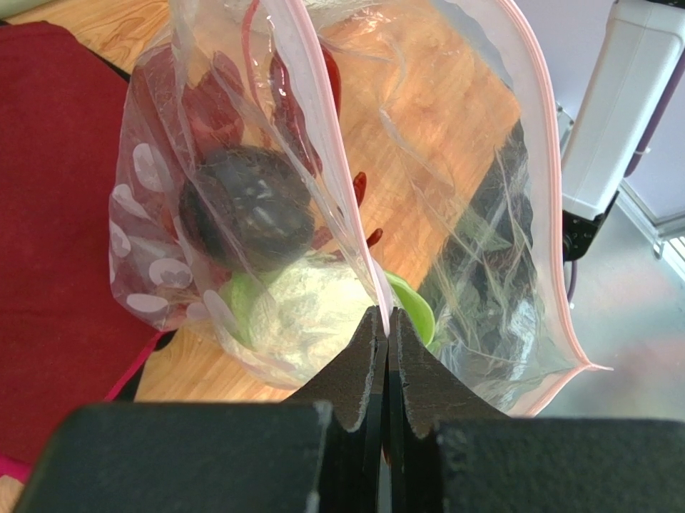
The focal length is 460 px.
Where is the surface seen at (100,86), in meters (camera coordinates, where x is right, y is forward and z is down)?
(-0.185, 0.377, -0.131)

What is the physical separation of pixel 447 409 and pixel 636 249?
777 millimetres

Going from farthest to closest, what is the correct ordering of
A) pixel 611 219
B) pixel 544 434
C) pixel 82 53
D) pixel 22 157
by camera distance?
pixel 611 219 > pixel 82 53 > pixel 22 157 > pixel 544 434

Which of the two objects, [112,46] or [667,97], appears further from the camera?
[112,46]

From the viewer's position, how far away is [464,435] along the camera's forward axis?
0.033 m

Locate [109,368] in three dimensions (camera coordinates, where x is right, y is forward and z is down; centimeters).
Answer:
(-15.7, 33.0, 7.7)

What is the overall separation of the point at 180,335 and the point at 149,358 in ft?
0.093

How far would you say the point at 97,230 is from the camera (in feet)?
1.141

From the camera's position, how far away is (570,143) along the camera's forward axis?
1.308ft

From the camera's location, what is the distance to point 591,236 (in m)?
0.436

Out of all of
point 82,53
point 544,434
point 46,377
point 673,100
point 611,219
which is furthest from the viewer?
point 611,219

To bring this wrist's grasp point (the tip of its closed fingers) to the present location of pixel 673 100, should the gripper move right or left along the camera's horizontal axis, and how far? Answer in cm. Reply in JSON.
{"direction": "right", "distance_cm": 45.3}

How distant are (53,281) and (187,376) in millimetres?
119

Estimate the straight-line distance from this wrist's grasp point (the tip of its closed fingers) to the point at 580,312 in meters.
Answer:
0.556

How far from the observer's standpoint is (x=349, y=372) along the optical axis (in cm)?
9.3

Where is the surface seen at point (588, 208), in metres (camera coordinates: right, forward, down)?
(0.235, 0.419, -0.046)

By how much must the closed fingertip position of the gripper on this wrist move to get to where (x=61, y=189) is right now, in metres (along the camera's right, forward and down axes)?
(-0.211, 0.197, -0.067)

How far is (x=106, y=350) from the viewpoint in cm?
33.1

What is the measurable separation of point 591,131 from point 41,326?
0.440m

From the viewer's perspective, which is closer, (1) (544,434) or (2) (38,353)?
(1) (544,434)

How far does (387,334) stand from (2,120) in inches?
13.64

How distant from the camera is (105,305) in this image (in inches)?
13.28

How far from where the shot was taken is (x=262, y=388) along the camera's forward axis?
0.408 metres

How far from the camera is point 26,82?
35.2cm

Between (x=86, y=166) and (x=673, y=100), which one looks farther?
(x=673, y=100)

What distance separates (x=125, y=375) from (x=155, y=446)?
1.125 feet

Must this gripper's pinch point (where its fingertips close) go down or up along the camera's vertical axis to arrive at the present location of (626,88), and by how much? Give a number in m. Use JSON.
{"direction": "up", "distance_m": 0.152}
